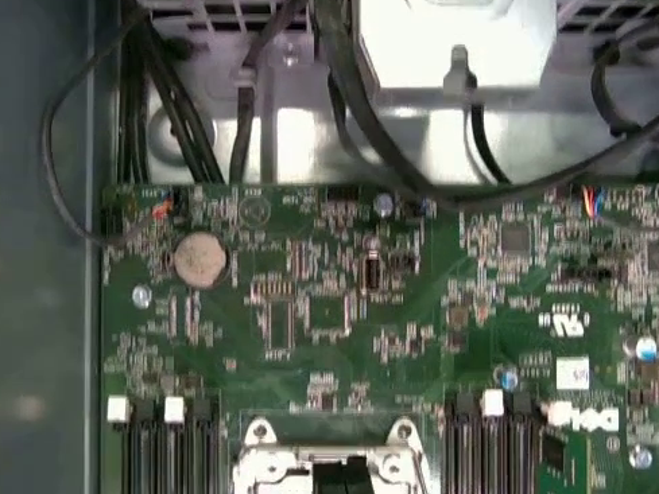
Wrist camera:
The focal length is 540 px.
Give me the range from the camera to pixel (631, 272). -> 8.4 in.
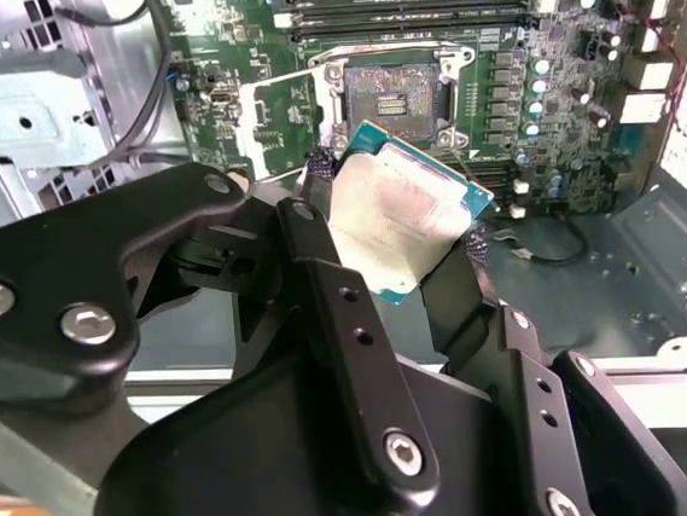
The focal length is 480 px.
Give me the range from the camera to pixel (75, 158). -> 10.0 in.
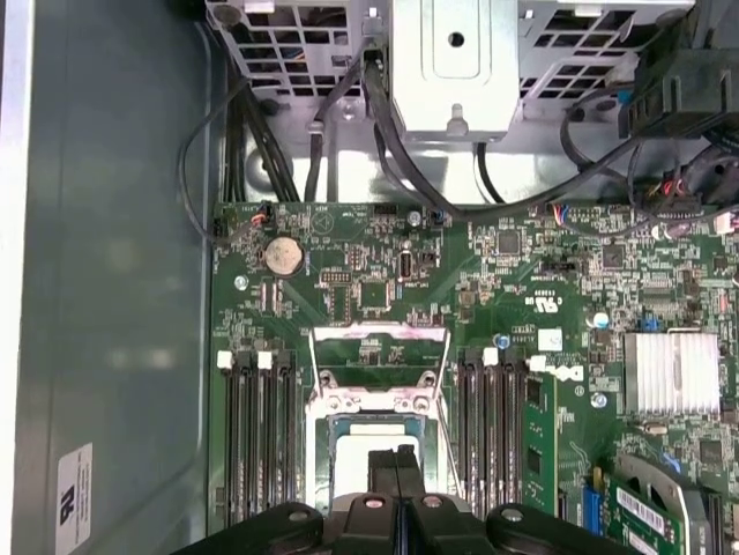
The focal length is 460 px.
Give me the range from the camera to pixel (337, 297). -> 9.8 in.
